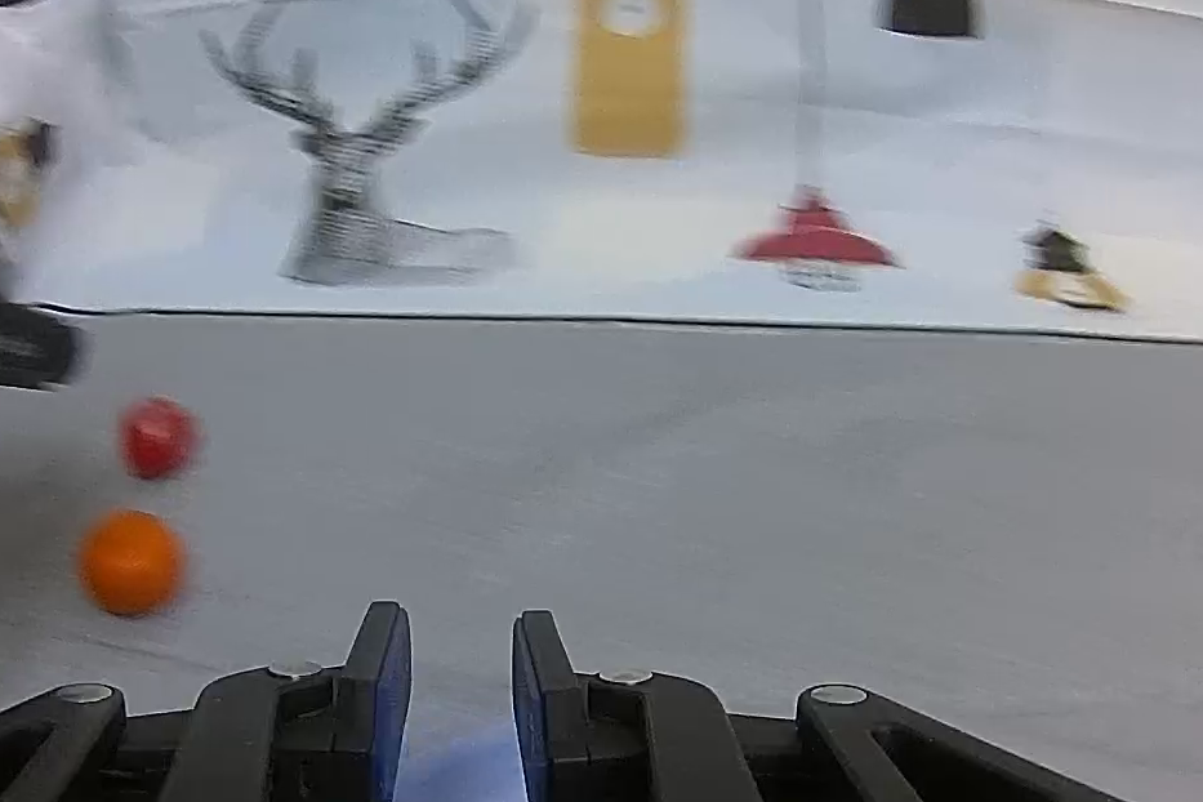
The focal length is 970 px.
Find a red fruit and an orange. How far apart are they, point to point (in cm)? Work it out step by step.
Red fruit: pixel (159, 433), depth ≈ 38.6 cm
Orange: pixel (130, 562), depth ≈ 32.5 cm
Gap across the image ≈ 4.5 cm
Depth gap = 38.6 - 32.5 = 6.1 cm
Distance = sqrt(gap across the image^2 + depth gap^2) = sqrt(4.5^2 + 6.1^2) = 7.6 cm
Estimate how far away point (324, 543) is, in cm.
35.6
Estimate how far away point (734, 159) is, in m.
0.497
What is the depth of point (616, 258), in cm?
48.8
